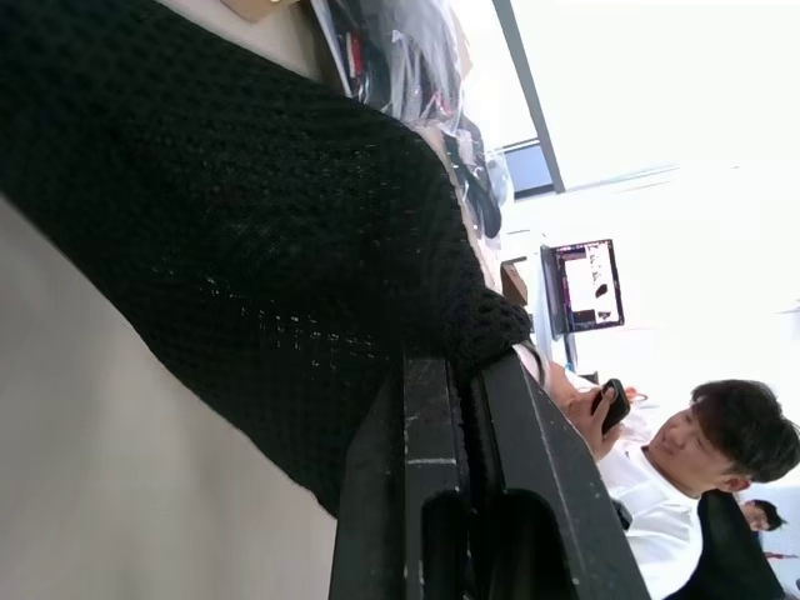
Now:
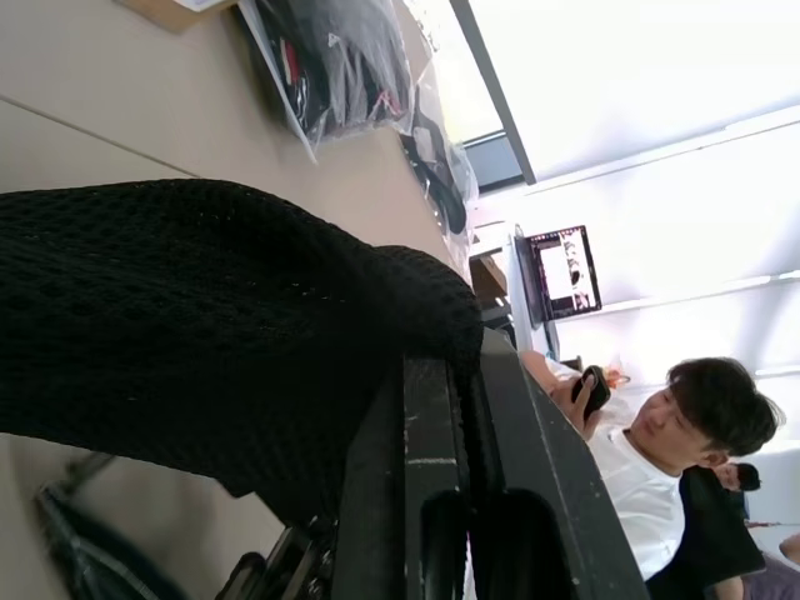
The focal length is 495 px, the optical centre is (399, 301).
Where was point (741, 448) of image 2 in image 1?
[764, 473]
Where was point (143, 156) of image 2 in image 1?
hidden
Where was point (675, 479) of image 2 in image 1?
[694, 501]
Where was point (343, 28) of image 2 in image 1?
[405, 25]
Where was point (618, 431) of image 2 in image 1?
[636, 448]
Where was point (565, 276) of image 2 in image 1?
[589, 289]
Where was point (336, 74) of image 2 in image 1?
[397, 70]
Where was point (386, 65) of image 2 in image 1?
[441, 65]
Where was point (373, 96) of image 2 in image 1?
[427, 95]
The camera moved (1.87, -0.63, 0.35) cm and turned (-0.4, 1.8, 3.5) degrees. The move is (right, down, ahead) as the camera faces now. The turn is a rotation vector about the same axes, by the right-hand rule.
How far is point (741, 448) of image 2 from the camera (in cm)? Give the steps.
Match in image 1: (764, 473)
Lens distortion: small
Without the rotation = (764, 473) rotated by (0.4, -1.8, -3.5) degrees = (749, 444)
Disparity in x = 749 - 741 = 8 px, too small to triangulate
Depth by eye ≈ 91.0 cm
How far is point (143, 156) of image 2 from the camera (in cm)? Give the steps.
Match in image 1: hidden, so can't triangulate
Depth by eye ≈ 20.6 cm
